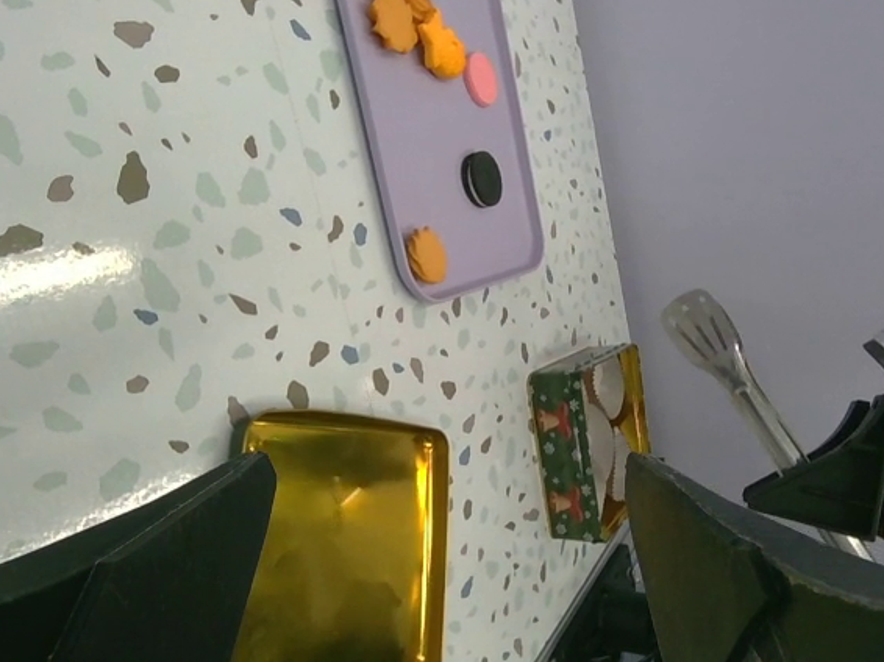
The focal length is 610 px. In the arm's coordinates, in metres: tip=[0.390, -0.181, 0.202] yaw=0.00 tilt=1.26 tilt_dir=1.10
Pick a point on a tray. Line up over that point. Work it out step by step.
Tray: at (339, 639)
Going straight down, the gripper lands at: (88, 461)
Offset right in the image ≈ 0.152 m
Offset up in the image ≈ -0.105 m
Image right, in the arm's axes = (cos(yaw), sin(yaw)) = (cos(0.00), sin(0.00)) = (1.000, 0.000)
Image up, in the arm's axes = (-sin(yaw), cos(yaw)) = (0.000, 1.000)
Move = offset right * image right + offset up * image up = 0.152 * (1.000, 0.000) + (-0.105) * (0.000, 1.000) = (0.152, -0.105) m
Target = tip + move = (0.390, -0.181) + (0.152, -0.105) = (0.542, -0.286) m
Length of the move = sqrt(0.152^2 + (-0.105)^2) = 0.185 m
Lined up already (within 0.02 m)? 0.185 >= 0.02, so no
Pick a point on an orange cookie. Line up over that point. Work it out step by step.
Orange cookie: at (392, 17)
Going straight down, the gripper lands at: (88, 461)
Offset right in the image ≈ 0.155 m
Offset up in the image ≈ 0.306 m
Image right, in the arm's axes = (cos(yaw), sin(yaw)) = (cos(0.00), sin(0.00)) = (1.000, 0.000)
Image up, in the arm's axes = (-sin(yaw), cos(yaw)) = (0.000, 1.000)
Move = offset right * image right + offset up * image up = 0.155 * (1.000, 0.000) + 0.306 * (0.000, 1.000) = (0.155, 0.306) m
Target = tip + move = (0.390, -0.181) + (0.155, 0.306) = (0.545, 0.125) m
Length of the move = sqrt(0.155^2 + 0.306^2) = 0.343 m
Lined up already (within 0.02 m)? 0.343 >= 0.02, so no
